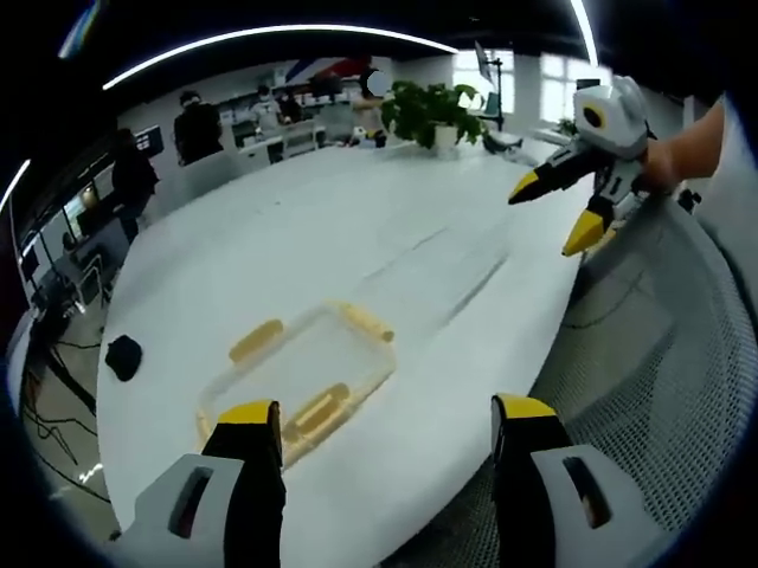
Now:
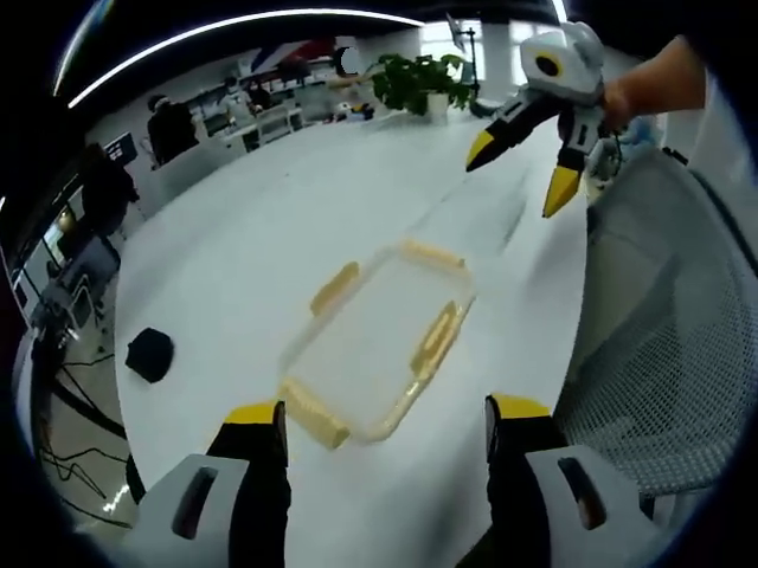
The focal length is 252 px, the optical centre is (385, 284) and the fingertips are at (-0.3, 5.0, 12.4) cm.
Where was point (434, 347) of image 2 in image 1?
[310, 423]
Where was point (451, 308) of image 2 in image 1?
[340, 390]
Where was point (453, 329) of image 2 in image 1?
[342, 407]
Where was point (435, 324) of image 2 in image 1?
[312, 404]
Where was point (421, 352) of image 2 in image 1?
[291, 426]
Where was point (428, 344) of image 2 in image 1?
[300, 421]
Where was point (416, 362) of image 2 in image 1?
[286, 434]
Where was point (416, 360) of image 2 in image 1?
[286, 432]
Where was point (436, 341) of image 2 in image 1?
[312, 419]
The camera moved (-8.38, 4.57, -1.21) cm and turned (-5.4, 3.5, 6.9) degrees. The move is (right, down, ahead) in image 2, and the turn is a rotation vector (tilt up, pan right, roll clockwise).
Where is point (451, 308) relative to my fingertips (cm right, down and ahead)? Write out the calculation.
In image 1: (340, 390)
Lens distortion: small
With the camera's turn undone = (340, 390) rotated by (5.4, -3.5, -6.9) degrees = (337, 369)
Parallax in x = 337 - 451 = -114 px
Pixels from centre = 337 - 385 = -48 px
Depth = (focal length * move right - pixels from centre * move ahead) / parallax = (252 * (-8.38) - (-48) * (-1.21)) / (-114) = (-2111.76 - 58.08) / (-114) = -2169.84 / (-114) = 19.0 cm
Right of the camera = (x - centre x) * depth / focal length = (451 - 385) * 19.0 / 252 = 5.0 cm
Down from the camera = (y - centre y) * depth / focal length = (308 - 284) * 19.0 / 252 = 1.8 cm
From the fingertips = (right, down, depth) - fingertips = (5.0, 1.8, 19.0) - (-0.3, 5.0, 12.4) = (5.3, -3.2, 6.6) cm
Is that point where the fingertips would close? no
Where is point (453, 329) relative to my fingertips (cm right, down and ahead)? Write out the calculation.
In image 1: (342, 407)
Lens distortion: small
With the camera's turn undone = (342, 407) rotated by (5.4, -3.5, -6.9) degrees = (341, 385)
Parallax in x = 341 - 453 = -112 px
Pixels from centre = 341 - 385 = -44 px
Depth = (focal length * move right - pixels from centre * move ahead) / parallax = (252 * (-8.38) - (-44) * (-1.21)) / (-112) = (-2111.76 - 53.24) / (-112) = -2165 / (-112) = 19.3 cm
Right of the camera ~ 5.3 cm
Down from the camera ~ 3.6 cm
From the fingertips = (right, down, depth) - fingertips = (5.3, 3.6, 19.3) - (-0.3, 5.0, 12.4) = (5.6, -1.4, 6.9) cm
Is that point where the fingertips would close? no
